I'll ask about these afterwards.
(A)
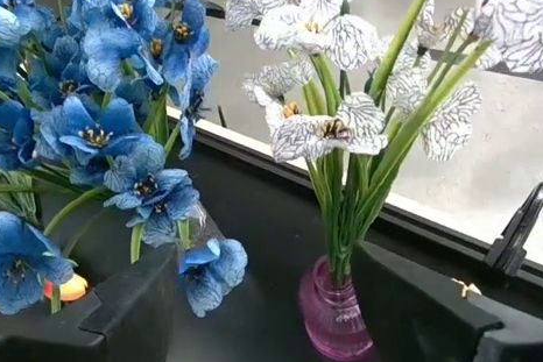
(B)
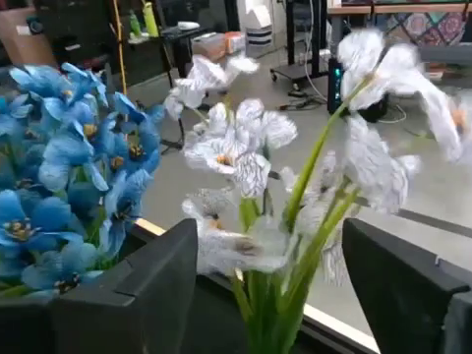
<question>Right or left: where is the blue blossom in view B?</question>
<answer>left</answer>
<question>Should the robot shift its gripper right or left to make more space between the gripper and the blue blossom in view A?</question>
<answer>right</answer>
